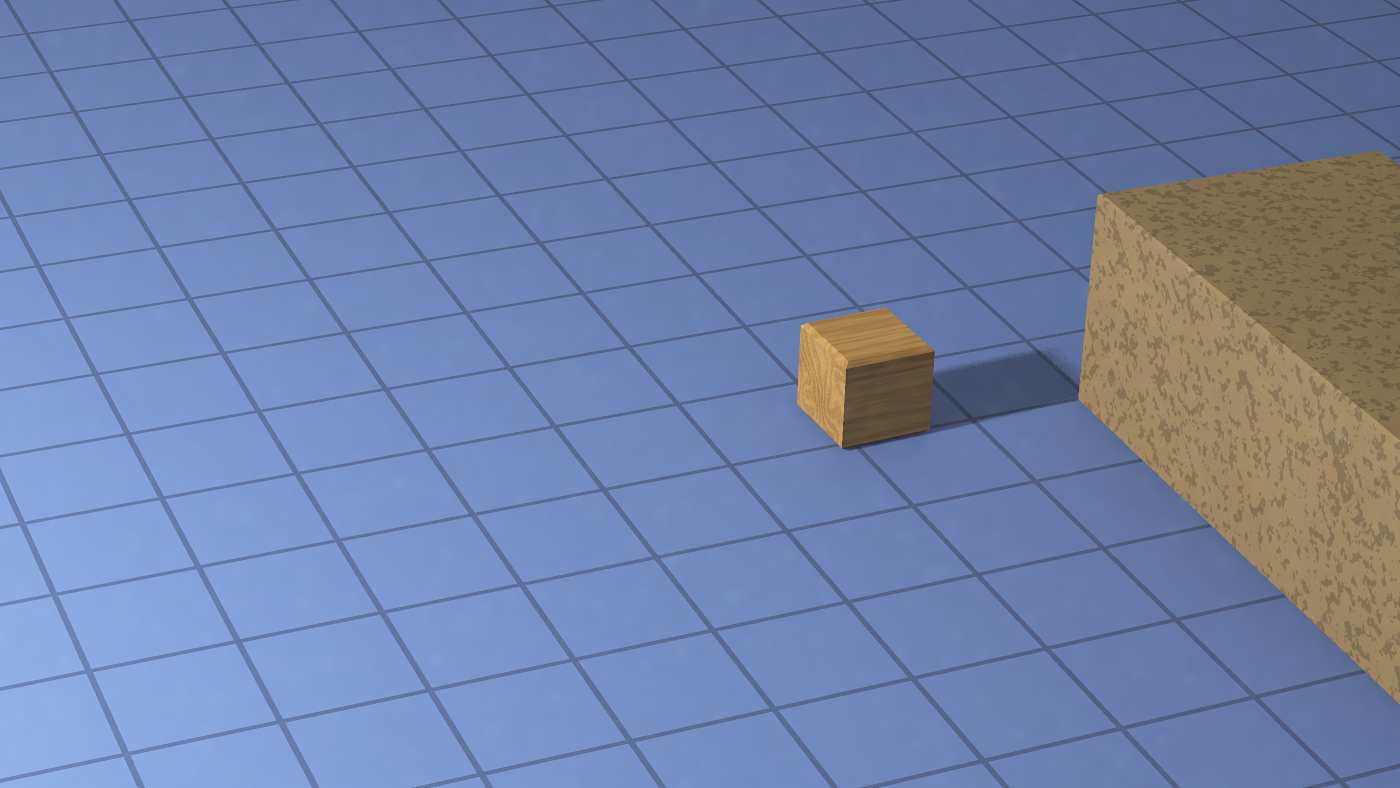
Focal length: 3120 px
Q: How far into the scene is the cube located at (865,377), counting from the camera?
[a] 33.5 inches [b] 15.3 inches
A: a
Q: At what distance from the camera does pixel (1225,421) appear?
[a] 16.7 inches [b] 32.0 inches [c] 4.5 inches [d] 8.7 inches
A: b
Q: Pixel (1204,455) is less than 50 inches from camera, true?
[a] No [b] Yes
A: b
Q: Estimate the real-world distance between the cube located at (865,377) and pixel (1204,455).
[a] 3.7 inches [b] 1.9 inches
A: a
